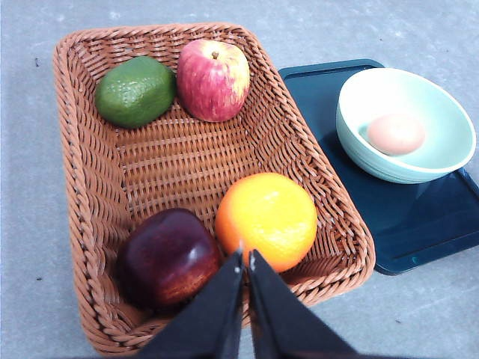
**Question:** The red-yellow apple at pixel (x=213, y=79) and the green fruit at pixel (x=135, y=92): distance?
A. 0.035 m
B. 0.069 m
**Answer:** B. 0.069 m

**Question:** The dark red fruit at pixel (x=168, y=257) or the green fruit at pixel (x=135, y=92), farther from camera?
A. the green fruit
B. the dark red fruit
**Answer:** A. the green fruit

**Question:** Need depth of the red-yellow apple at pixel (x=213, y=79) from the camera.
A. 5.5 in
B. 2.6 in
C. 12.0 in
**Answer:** C. 12.0 in

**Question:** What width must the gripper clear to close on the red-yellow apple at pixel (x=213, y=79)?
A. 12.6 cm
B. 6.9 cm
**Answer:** B. 6.9 cm

